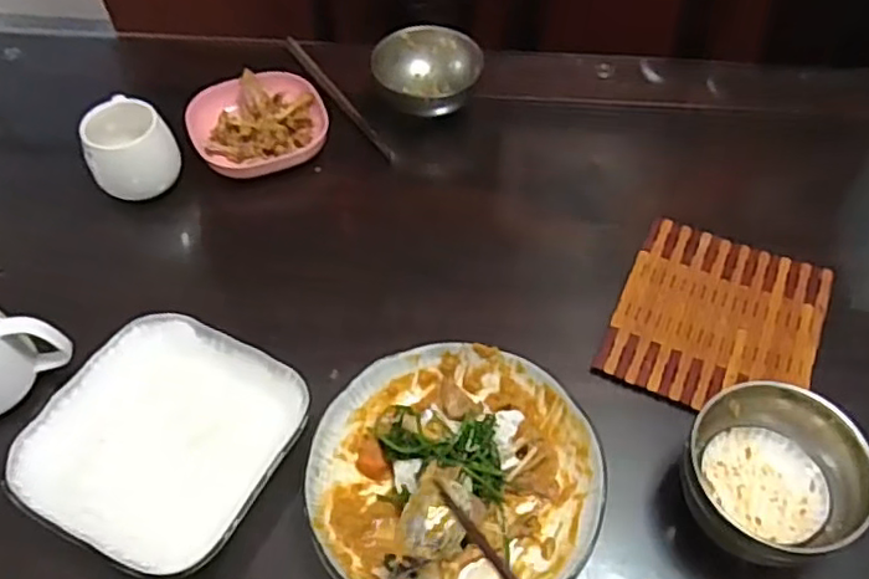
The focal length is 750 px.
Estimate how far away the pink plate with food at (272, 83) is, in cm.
84.1
